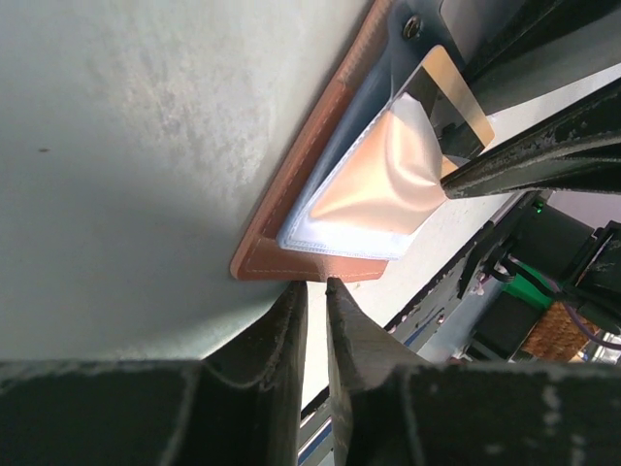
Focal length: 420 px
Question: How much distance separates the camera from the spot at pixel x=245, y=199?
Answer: Close to 10.4 centimeters.

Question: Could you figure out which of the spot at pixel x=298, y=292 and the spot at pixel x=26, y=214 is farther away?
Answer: the spot at pixel x=298, y=292

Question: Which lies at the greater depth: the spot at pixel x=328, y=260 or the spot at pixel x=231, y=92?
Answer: The spot at pixel x=328, y=260, I'd say.

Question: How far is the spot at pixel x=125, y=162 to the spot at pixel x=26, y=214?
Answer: It's about 1.7 centimeters.

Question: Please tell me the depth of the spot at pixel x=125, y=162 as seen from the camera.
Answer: 7.4 centimeters.

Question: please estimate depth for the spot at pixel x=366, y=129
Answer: 10.8 centimeters from the camera.

